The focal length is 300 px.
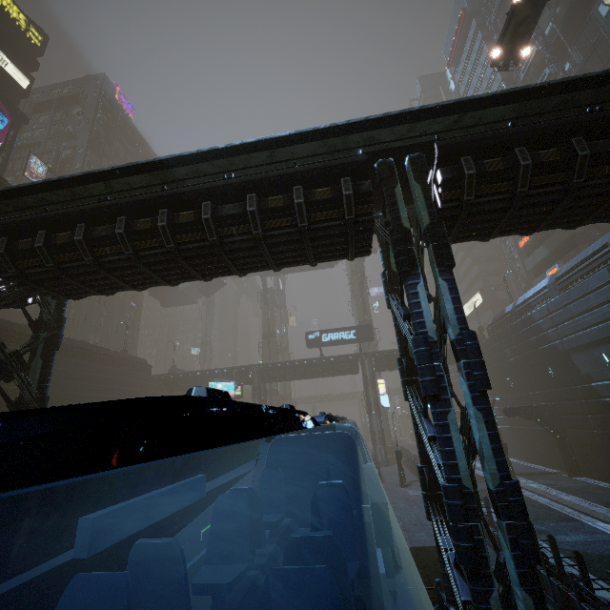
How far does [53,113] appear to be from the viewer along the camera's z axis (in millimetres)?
48906

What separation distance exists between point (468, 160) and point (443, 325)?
435cm

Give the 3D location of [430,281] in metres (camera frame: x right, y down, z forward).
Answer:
(24.50, -4.57, 59.62)

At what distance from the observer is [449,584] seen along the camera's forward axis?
24.5 ft

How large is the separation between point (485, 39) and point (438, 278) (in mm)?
56806

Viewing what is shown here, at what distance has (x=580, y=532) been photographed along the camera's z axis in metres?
12.5

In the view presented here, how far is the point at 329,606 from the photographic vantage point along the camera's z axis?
1.57m

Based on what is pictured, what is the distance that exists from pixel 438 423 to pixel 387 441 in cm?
3956

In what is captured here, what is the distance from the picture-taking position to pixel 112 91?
52594mm

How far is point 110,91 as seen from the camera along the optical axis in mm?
52000

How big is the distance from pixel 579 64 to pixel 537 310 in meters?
28.2

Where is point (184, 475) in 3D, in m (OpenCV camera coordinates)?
(-4.80, 6.77, 12.14)

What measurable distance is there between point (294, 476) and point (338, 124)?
842 centimetres

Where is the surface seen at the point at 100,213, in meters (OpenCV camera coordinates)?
(-6.19, -2.78, 9.23)

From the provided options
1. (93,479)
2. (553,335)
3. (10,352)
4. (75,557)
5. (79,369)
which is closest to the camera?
(75,557)

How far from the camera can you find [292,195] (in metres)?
8.55

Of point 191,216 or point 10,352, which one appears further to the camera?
point 10,352

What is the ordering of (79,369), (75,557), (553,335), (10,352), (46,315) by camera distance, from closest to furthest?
(75,557)
(10,352)
(46,315)
(553,335)
(79,369)

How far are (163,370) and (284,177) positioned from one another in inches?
3257

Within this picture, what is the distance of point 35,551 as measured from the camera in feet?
26.3

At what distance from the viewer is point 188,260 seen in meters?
9.72

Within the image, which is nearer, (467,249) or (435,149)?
(435,149)

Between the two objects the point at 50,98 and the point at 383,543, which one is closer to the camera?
the point at 383,543
